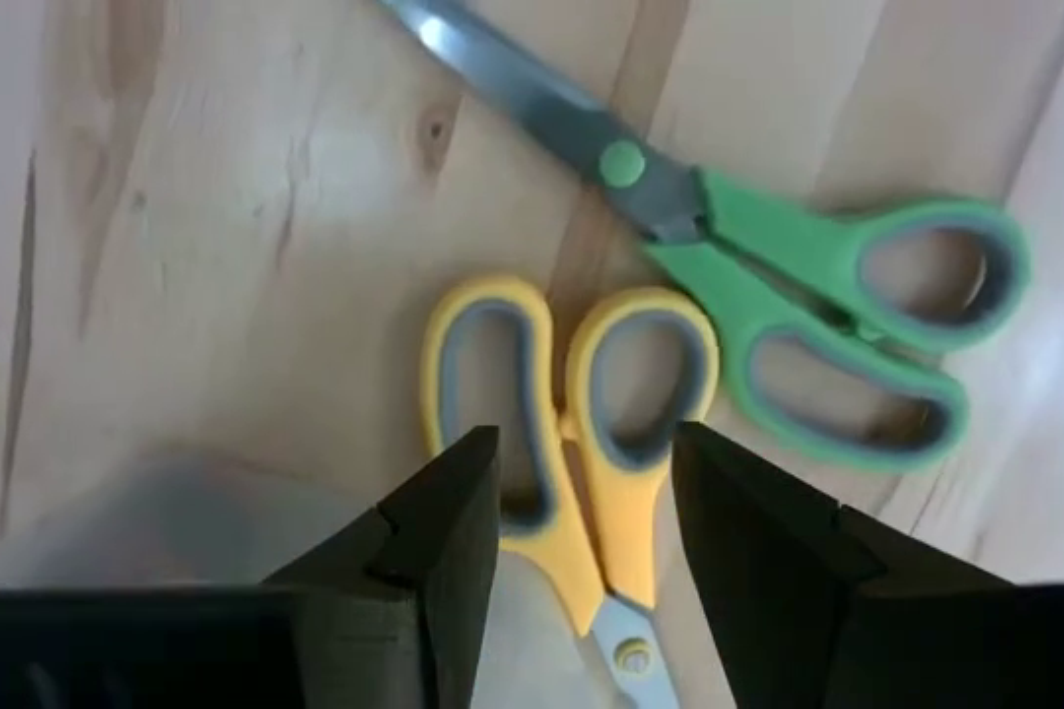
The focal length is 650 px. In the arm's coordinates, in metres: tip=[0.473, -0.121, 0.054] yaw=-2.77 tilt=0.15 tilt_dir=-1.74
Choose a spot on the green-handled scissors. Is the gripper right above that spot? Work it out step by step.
Green-handled scissors: at (808, 276)
Spot straight below the gripper: (565, 377)
Error right in the picture ≈ 0.059 m
Error up in the picture ≈ 0.025 m
Picture right, in the arm's axes = (cos(yaw), sin(yaw)) = (cos(-2.77), sin(-2.77)) = (-0.932, -0.363)
Picture up, in the arm's axes = (-sin(yaw), cos(yaw)) = (0.363, -0.932)
Move = error right × picture right + error up × picture up = 0.059 × (-0.932, -0.363) + 0.025 × (0.363, -0.932) = (-0.046, -0.045) m
Target = tip + move = (0.473, -0.121) + (-0.046, -0.045) = (0.427, -0.166) m
Length of the move = √((-0.046)² + (-0.045)²) = 0.064 m
Lined up (within 0.02 m)? 0.064 ≥ 0.02, so no
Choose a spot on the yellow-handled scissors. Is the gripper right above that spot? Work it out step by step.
Yellow-handled scissors: at (578, 444)
Spot straight below the gripper: (565, 377)
Error right in the picture ≈ 0.004 m
Error up in the picture ≈ -0.018 m
Picture right, in the arm's axes = (cos(yaw), sin(yaw)) = (cos(-2.77), sin(-2.77)) = (-0.932, -0.363)
Picture up, in the arm's axes = (-sin(yaw), cos(yaw)) = (0.363, -0.932)
Move = error right × picture right + error up × picture up = 0.004 × (-0.932, -0.363) + (-0.018) × (0.363, -0.932) = (-0.010, 0.015) m
Target = tip + move = (0.473, -0.121) + (-0.010, 0.015) = (0.463, -0.106) m
Length of the move = √((-0.010)² + 0.015²) = 0.018 m
Lined up (within 0.02 m)? 0.018 < 0.02, so yes
